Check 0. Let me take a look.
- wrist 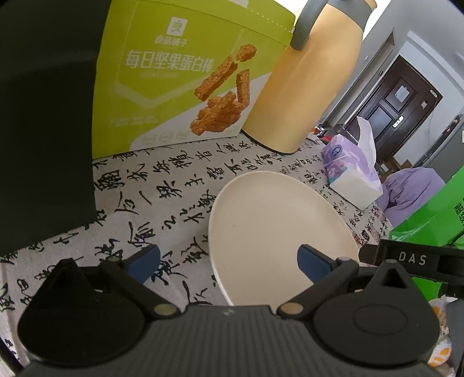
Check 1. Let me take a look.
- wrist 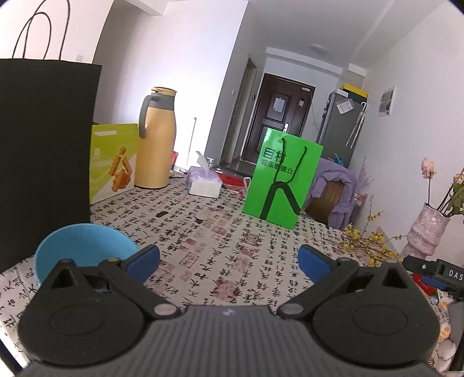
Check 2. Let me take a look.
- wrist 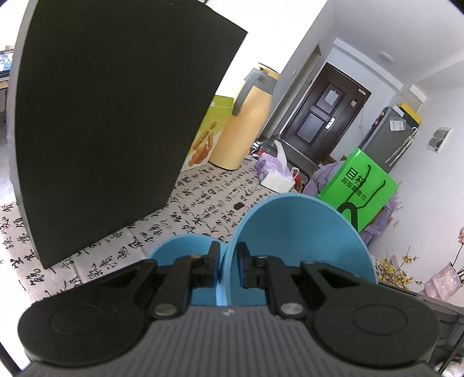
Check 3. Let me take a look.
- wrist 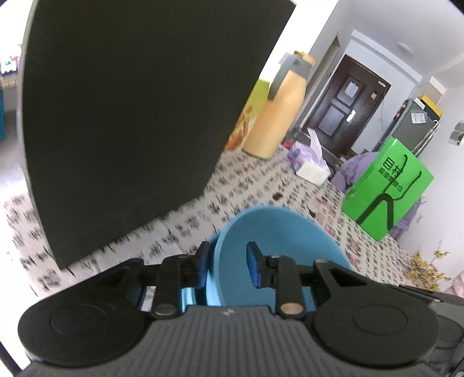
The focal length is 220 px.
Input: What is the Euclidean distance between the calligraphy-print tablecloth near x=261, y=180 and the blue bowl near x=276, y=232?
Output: 0.327 metres.
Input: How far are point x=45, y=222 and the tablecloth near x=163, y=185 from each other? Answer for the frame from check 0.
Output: 0.122 metres.
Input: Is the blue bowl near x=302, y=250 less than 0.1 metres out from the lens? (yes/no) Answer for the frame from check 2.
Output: No.
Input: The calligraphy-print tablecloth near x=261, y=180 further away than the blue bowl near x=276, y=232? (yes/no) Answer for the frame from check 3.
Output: Yes.
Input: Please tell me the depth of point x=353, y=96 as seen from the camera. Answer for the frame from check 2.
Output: 3.976 metres.
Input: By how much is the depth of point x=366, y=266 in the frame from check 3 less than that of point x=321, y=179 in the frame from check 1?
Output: 0.822 metres.
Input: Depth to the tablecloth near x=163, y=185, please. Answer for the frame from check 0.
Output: 0.212 metres.
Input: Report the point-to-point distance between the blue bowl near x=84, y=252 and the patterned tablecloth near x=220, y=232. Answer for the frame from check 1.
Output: 0.346 metres.
